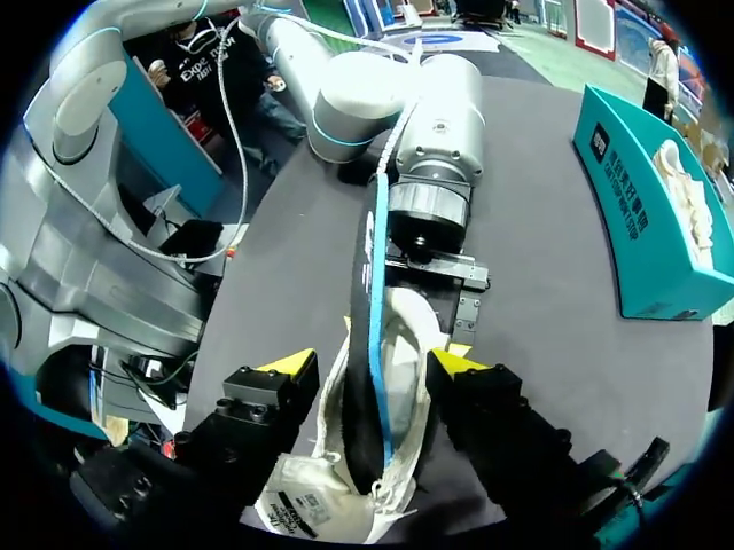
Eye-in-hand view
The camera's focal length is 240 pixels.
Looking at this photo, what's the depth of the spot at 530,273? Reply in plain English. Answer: Its depth is about 24.8 cm.
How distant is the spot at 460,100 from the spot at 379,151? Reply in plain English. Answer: Looks like 23.5 cm.
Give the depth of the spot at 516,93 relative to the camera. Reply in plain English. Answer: That's 45.1 cm.
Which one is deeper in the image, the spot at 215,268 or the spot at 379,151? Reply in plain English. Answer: The spot at 215,268 is the more distant one.
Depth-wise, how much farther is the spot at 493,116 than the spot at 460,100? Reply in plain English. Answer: That's about 20.4 cm.
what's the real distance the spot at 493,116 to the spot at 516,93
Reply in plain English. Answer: approx 19.3 cm
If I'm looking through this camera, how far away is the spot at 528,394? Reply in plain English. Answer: About 18.7 cm.
